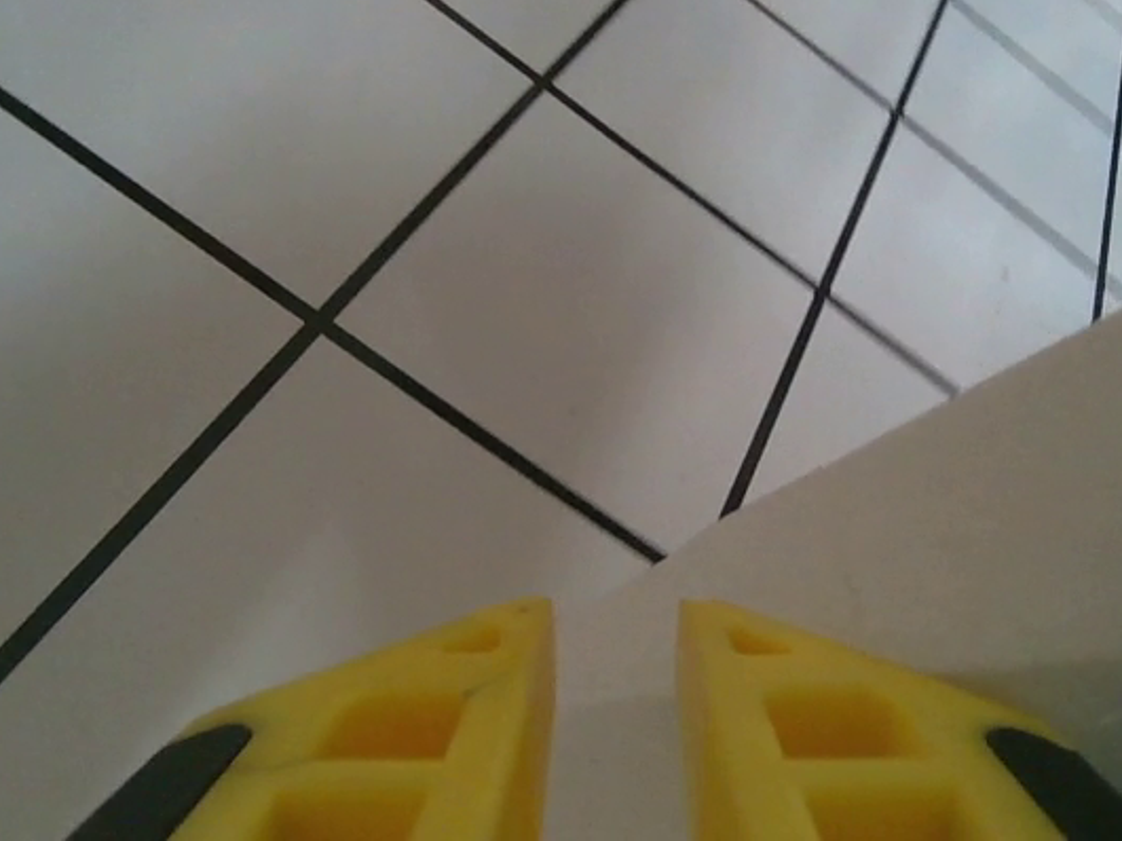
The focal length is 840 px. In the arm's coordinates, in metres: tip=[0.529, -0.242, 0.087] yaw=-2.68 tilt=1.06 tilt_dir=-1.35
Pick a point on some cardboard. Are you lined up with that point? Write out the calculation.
Cardboard: at (1110, 618)
Where the gripper would land if lowered straight down: (452, 721)
Offset right in the image ≈ 0.018 m
Offset up in the image ≈ -0.006 m, after correcting for the viewing angle (in raw pixels, the point is above the landing spot)
Image right, in the arm's axes = (cos(yaw), sin(yaw)) = (cos(-2.68), sin(-2.68)) = (-0.895, -0.445)
Image up, in the arm's axes = (-sin(yaw), cos(yaw)) = (0.445, -0.895)
Move = offset right × image right + offset up × image up = 0.018 × (-0.895, -0.445) + (-0.006) × (0.445, -0.895) = (-0.019, -0.003) m
Target = tip + move = (0.529, -0.242) + (-0.019, -0.003) = (0.510, -0.245) m
Distance to move = √((-0.019)² + (-0.003)²) = 0.019 m
Lined up (within 0.02 m)? 0.019 < 0.02, so yes
